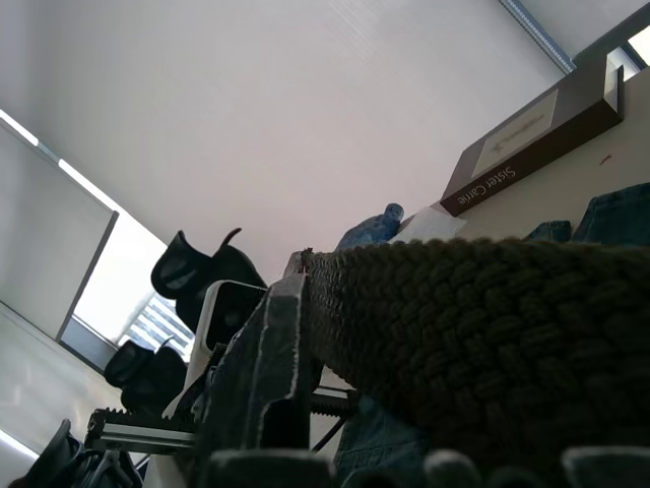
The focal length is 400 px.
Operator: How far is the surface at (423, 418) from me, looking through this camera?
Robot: about 6.7cm
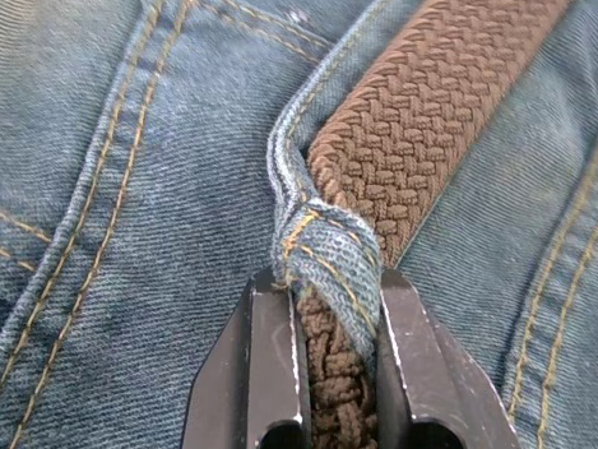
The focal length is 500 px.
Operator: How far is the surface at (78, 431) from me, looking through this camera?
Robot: about 8.5cm
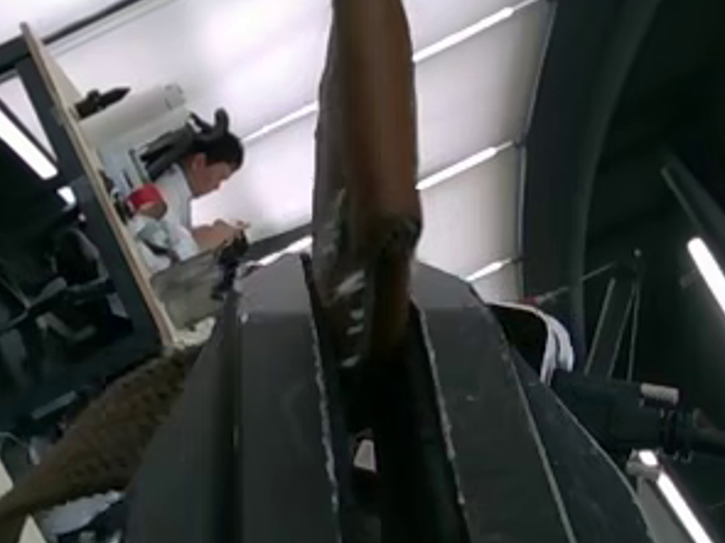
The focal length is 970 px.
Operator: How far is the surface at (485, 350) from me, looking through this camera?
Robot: about 7.6cm
